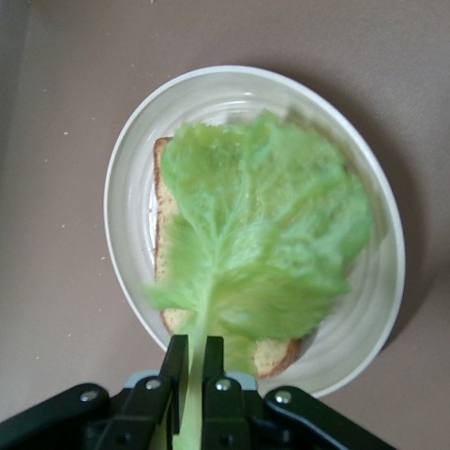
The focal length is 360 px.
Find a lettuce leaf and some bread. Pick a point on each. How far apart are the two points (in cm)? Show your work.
Lettuce leaf: pixel (270, 227), depth ≈ 16.9 cm
Bread: pixel (274, 355), depth ≈ 20.2 cm
Difference across the image ≈ 7.2 cm
Depth difference = 20.2 − 16.9 = 3.3 cm
Total distance = √(difference across the image² + depth difference²) = √(7.2² + 3.3²) = 7.9 cm
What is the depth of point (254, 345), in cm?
18.3
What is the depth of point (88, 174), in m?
0.31
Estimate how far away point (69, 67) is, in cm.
29.0
